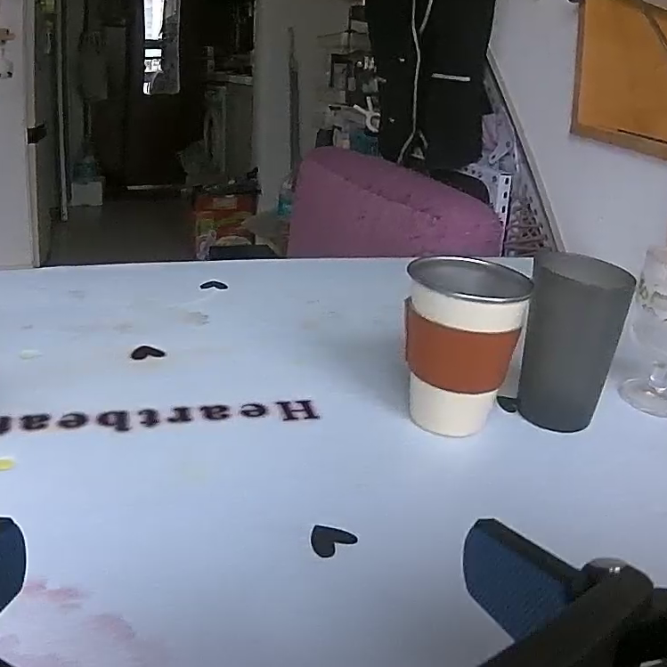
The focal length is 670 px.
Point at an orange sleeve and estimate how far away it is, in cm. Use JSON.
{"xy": [465, 344], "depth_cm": 39.1}
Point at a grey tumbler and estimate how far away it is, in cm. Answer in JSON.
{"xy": [572, 339], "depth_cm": 40.4}
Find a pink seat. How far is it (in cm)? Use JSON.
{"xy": [389, 215], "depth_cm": 115.8}
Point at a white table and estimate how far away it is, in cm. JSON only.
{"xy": [202, 477], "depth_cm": 38.3}
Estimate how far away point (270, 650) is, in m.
0.268
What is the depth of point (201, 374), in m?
0.503
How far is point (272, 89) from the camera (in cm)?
277.3
